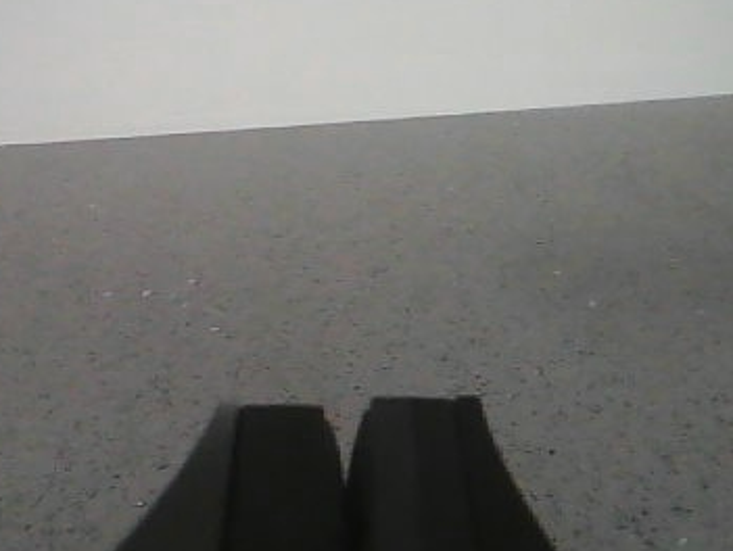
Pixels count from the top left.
Question: Is it the case that point <621, 241> is closer to the camera than point <491, 516>?
a: No
b: Yes
Answer: a

Question: Quick one: depth of point <560, 232>?
a: 52 cm
b: 36 cm
Answer: a

Question: Quick one: depth of point <723, 309>?
a: 43 cm
b: 69 cm
Answer: a

Question: Is point <506, 508> located more distant from the camera compared to point <479, 99>?
a: No
b: Yes
Answer: a

Question: Estimate how far from the lens point <397, 474> is.
a: 10 cm
b: 19 cm
Answer: a

